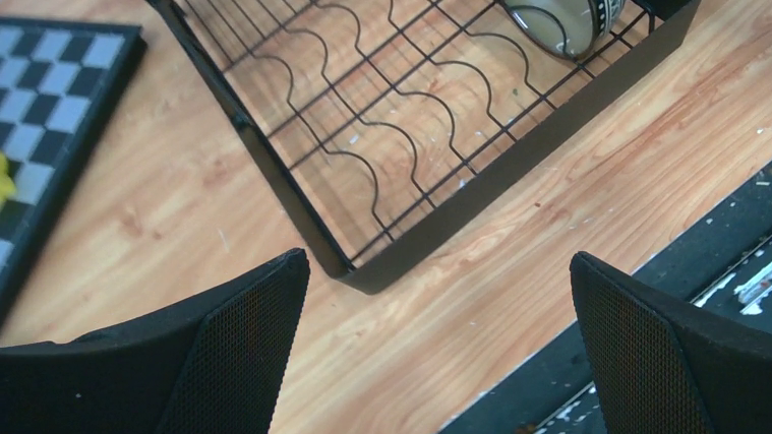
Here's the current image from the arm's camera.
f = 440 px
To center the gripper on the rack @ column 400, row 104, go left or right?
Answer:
Easy: left.
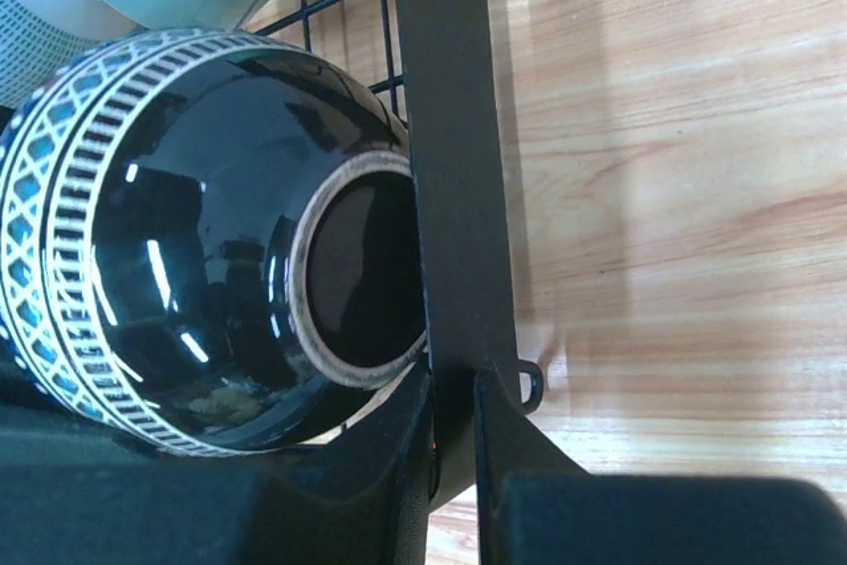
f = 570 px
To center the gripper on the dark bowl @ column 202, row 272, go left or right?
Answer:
Easy: left.
